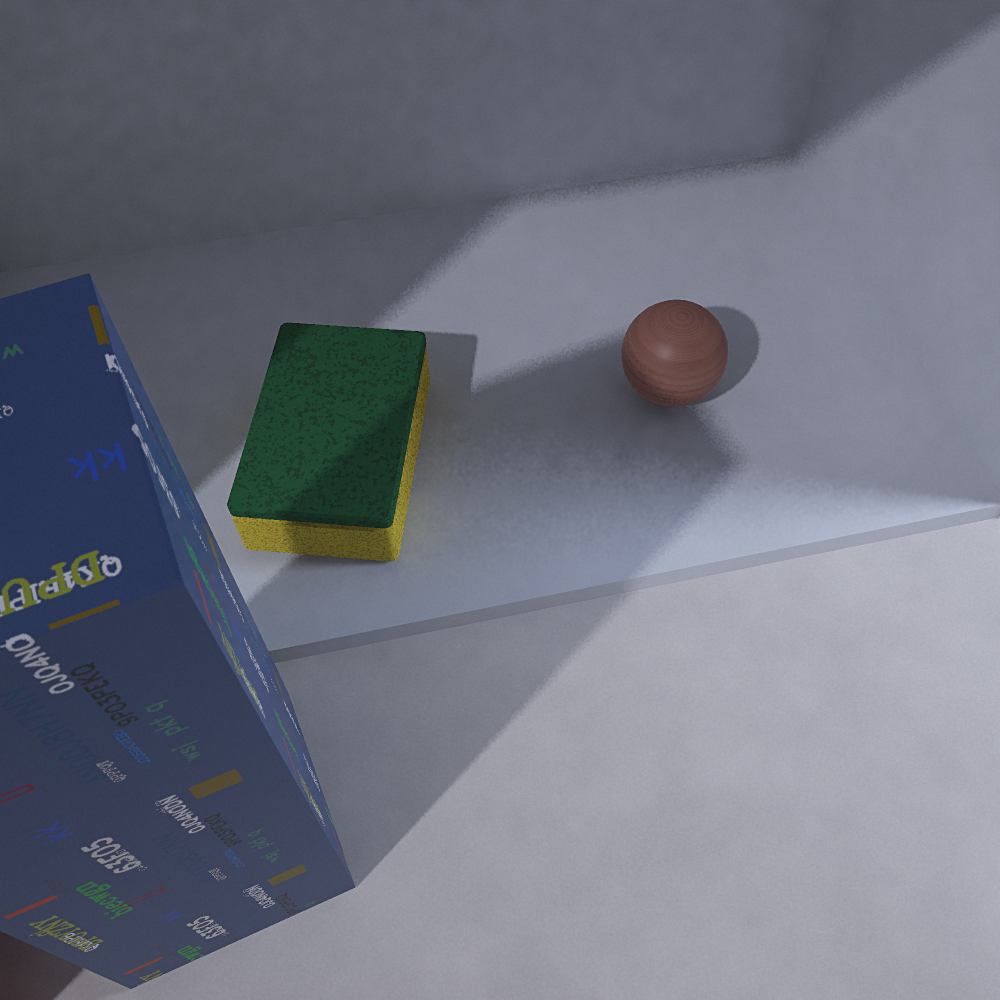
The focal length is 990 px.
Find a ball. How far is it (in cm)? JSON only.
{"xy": [674, 353], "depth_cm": 37.8}
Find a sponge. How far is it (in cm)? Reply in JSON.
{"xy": [333, 443], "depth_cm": 36.4}
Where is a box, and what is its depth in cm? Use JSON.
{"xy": [131, 679], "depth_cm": 16.3}
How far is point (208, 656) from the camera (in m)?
0.17
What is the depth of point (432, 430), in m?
0.41
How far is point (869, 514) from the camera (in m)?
0.38
